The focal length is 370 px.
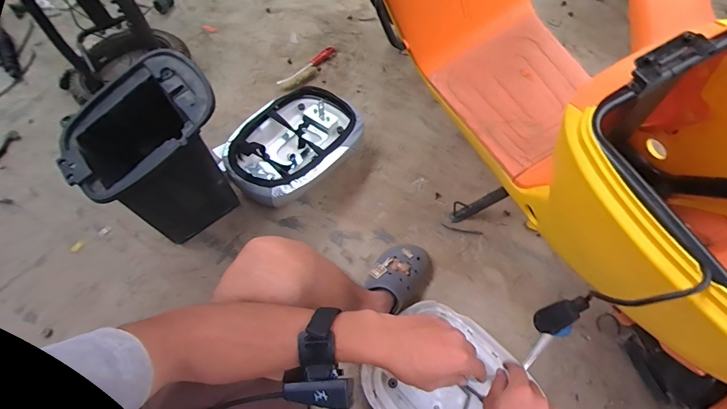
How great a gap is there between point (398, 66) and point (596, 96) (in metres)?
0.844

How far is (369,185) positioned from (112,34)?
33.26 inches

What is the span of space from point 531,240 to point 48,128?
131.2cm

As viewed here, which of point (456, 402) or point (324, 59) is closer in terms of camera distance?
point (456, 402)

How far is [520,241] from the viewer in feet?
2.957

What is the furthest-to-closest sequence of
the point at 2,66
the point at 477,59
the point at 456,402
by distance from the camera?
1. the point at 2,66
2. the point at 477,59
3. the point at 456,402

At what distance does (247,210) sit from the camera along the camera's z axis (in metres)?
0.936

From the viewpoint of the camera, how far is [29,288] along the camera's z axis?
83.9 cm

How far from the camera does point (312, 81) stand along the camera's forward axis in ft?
3.638

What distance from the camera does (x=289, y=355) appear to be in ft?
1.195

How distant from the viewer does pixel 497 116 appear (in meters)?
0.760

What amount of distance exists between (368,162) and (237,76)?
0.494m

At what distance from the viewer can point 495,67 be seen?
0.798 metres

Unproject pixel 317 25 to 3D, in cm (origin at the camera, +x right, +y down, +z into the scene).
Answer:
(-15.5, -60.7, 123.9)

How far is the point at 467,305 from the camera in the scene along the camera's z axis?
0.812 metres

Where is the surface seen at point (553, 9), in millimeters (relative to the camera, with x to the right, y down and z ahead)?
(647, -665, 1248)

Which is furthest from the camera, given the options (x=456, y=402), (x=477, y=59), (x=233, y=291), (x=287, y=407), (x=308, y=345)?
(x=477, y=59)

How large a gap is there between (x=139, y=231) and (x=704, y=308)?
1011mm

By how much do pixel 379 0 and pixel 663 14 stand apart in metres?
0.816

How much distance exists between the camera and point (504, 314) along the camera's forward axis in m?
0.788

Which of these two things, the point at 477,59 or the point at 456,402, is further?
the point at 477,59

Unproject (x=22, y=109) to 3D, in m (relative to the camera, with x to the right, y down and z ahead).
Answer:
(-0.979, -0.273, 1.050)
